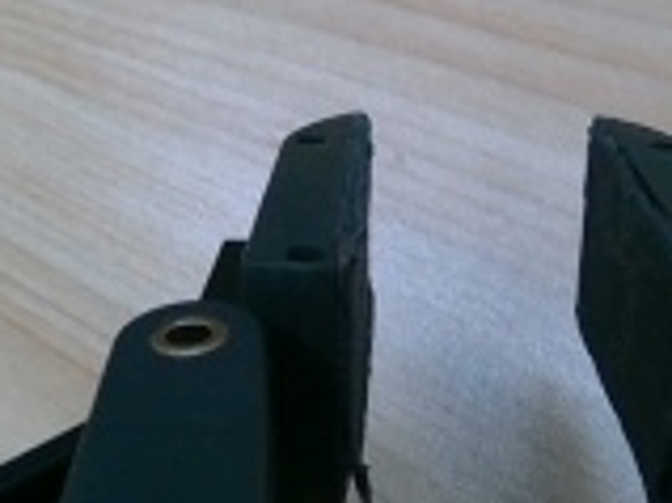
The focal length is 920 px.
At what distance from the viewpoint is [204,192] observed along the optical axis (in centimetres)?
14.5

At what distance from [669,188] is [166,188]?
8.9cm

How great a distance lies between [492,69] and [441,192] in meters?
0.026

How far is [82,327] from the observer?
13.6cm

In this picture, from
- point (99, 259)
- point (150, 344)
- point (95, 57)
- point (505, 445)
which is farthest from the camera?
point (95, 57)

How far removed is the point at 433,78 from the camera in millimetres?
152

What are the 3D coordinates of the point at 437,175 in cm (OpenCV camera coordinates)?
(1.6, -1.2, 14.2)

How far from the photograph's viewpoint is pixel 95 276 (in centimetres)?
13.9

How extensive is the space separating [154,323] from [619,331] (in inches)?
1.59

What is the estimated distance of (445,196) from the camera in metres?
0.140

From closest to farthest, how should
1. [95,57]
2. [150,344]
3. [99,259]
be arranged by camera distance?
[150,344] < [99,259] < [95,57]

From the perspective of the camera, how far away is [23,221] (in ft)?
0.478

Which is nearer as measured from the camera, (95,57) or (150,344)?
(150,344)

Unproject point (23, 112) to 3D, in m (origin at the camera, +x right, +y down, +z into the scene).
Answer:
(-0.052, -0.024, 0.157)

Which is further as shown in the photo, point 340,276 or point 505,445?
point 505,445

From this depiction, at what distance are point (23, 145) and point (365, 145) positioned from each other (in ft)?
0.253

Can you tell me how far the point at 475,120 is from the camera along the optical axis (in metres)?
0.146

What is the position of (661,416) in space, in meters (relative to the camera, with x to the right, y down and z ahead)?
(0.026, 0.013, 0.072)

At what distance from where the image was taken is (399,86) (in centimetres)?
15.2

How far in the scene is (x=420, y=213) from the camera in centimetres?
13.9

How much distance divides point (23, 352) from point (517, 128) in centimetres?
8.1

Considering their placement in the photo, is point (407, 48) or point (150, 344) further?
point (407, 48)

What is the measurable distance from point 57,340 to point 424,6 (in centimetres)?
8.2
